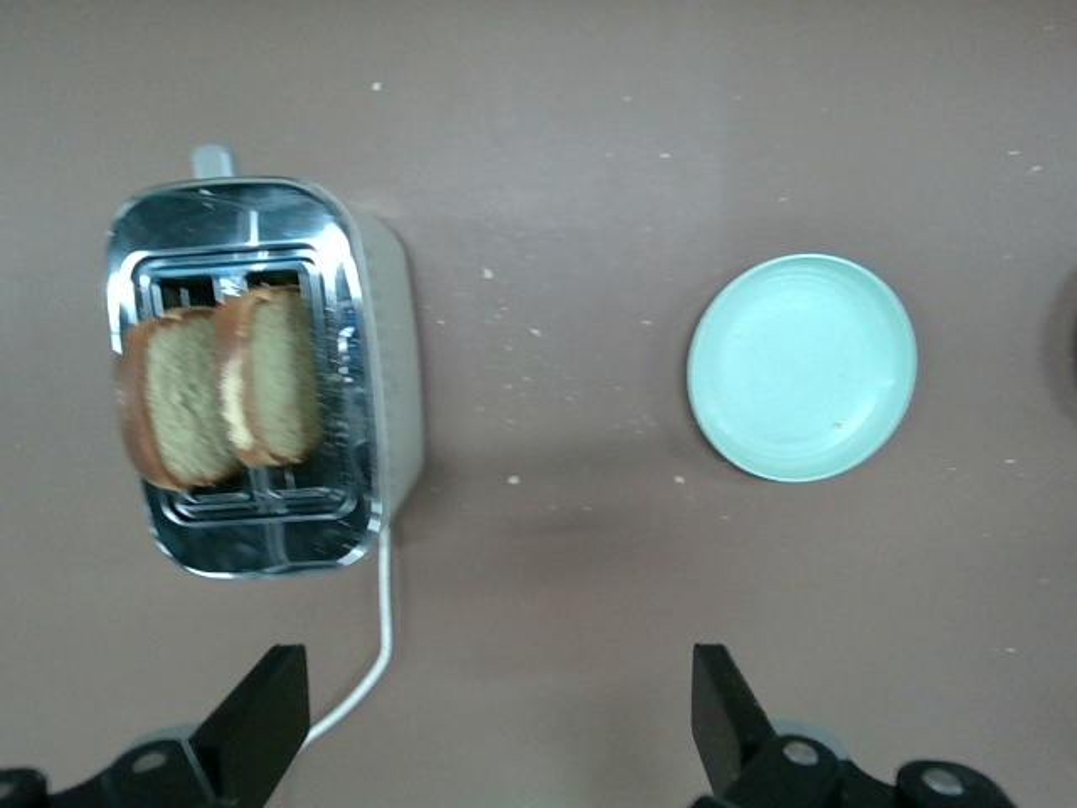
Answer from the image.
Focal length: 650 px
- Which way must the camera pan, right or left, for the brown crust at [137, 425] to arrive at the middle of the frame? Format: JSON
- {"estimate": "left"}
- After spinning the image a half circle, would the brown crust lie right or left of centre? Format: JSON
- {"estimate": "right"}
